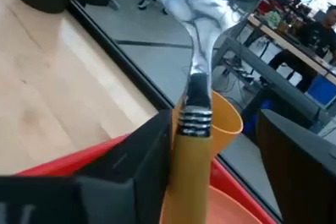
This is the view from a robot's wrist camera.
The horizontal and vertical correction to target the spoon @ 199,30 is 6 mm to the left and 34 mm up.
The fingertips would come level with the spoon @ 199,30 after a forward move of 12 mm.
